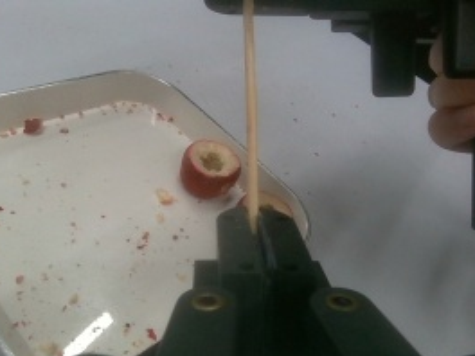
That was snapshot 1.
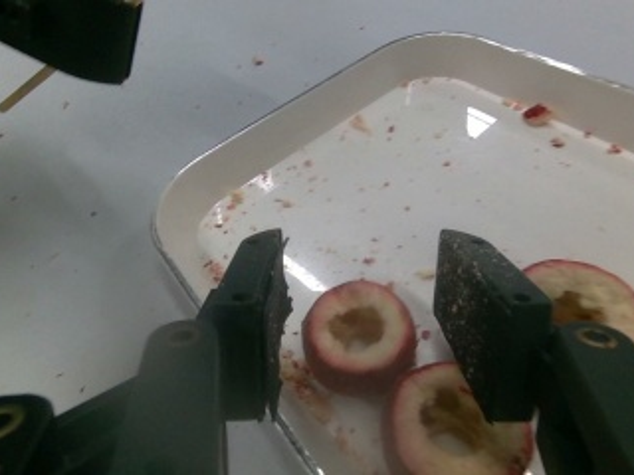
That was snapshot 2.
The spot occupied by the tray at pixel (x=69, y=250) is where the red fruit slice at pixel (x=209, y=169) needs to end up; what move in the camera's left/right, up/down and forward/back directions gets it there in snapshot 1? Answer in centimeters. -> Left by 5.8 cm, down by 3.9 cm, back by 4.3 cm
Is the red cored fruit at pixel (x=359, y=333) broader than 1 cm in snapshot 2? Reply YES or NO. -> YES
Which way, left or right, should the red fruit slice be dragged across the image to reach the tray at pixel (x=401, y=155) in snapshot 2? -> Left
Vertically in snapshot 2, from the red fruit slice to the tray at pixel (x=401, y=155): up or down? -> Up
